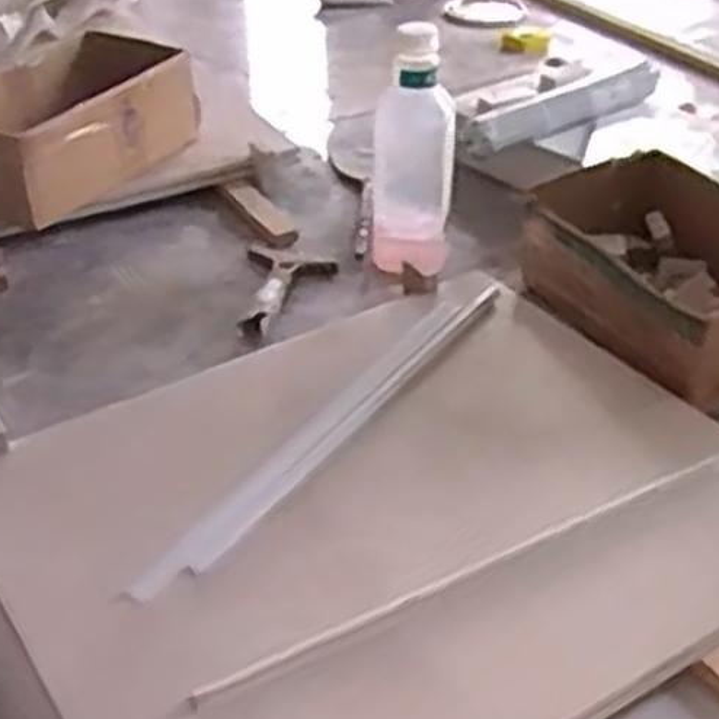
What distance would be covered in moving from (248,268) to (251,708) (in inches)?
22.84

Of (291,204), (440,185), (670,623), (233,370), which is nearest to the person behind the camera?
(670,623)

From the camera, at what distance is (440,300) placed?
1.034 metres

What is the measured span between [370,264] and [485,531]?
1.417ft

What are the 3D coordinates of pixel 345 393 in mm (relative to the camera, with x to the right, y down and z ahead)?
(-12, 28, 927)

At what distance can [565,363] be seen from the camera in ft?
3.168

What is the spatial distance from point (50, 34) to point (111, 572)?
3.482ft

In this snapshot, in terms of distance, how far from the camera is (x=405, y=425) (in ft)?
2.915

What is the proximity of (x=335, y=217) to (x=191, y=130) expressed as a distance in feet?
0.683

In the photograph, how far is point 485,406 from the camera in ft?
2.984

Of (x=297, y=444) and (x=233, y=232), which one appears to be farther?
(x=233, y=232)

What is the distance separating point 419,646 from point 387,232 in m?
0.534

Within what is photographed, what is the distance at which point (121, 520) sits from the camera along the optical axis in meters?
0.800

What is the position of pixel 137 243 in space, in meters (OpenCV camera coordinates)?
(-0.238, -0.124, 1.202)

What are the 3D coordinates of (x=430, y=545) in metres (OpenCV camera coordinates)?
(0.047, 0.125, 0.775)

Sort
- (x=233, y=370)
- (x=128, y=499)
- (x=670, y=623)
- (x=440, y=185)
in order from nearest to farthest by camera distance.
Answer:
(x=670, y=623)
(x=128, y=499)
(x=233, y=370)
(x=440, y=185)

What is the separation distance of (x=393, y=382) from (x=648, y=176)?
0.352 m

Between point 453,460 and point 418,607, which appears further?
point 453,460

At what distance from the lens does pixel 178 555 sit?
2.516ft

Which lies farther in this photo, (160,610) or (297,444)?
(297,444)

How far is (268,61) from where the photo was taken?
1.994m

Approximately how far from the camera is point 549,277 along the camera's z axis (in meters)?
1.065

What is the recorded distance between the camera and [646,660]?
709mm
